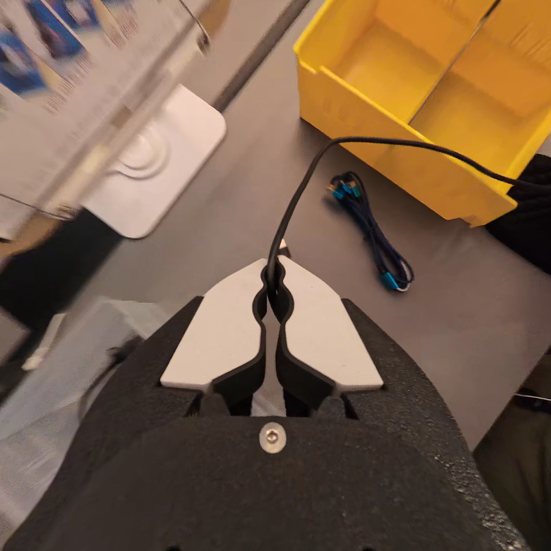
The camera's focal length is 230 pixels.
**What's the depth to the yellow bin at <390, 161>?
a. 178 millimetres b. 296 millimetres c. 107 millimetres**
b

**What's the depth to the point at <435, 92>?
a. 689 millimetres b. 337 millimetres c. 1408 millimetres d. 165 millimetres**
b

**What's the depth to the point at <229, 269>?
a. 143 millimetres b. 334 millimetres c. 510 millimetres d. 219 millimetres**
b

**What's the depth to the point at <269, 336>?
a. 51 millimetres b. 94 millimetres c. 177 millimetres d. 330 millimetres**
d

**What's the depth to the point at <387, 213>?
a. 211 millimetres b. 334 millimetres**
b

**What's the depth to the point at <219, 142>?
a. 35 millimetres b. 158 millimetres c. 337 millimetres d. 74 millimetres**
c

